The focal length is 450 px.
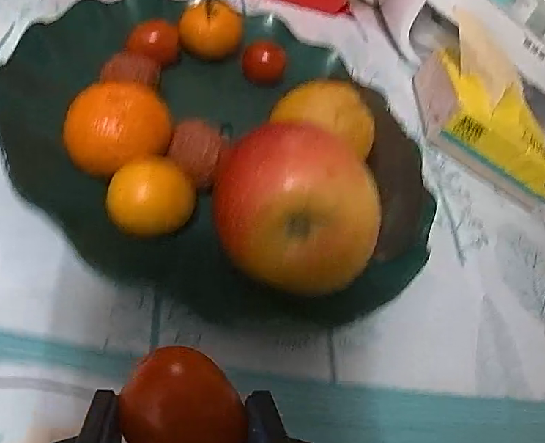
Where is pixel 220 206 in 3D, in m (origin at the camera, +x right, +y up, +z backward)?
(-0.020, 0.006, -0.173)

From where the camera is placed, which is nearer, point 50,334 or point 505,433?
point 50,334

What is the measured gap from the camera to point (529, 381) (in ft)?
0.839

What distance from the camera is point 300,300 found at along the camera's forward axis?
181mm

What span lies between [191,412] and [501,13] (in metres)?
0.433

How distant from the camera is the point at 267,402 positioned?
108mm

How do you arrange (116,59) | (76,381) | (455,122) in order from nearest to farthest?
(76,381), (116,59), (455,122)

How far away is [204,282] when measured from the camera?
173 millimetres

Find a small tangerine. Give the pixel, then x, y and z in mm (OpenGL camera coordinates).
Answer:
[212, 27], at (-32, 121, -260)

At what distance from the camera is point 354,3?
495mm

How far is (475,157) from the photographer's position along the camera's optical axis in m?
0.350

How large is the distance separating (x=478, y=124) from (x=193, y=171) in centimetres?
25.0

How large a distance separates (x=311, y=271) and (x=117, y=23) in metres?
0.199

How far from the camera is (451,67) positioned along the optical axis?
35.4 cm

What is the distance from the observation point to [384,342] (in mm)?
215

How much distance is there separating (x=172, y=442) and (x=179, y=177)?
105mm

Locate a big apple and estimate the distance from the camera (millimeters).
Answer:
(297, 205), 163 millimeters

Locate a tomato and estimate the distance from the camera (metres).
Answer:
(182, 412), 0.100 metres

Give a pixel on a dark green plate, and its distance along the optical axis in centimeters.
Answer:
(31, 116), 17.8 centimeters

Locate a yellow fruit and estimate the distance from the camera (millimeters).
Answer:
(324, 110), 211 millimeters

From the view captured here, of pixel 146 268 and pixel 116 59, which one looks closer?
pixel 146 268

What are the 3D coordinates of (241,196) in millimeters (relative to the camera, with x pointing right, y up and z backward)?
(-11, 9, -165)
